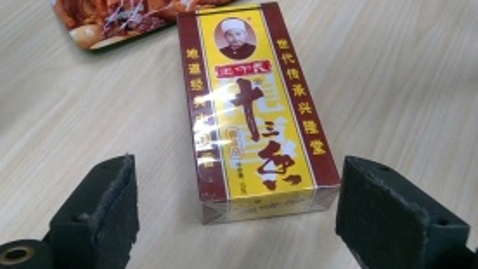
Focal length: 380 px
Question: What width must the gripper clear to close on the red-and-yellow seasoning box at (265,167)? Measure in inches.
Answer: 2.3 in

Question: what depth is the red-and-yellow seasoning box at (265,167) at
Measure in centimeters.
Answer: 15.8 cm

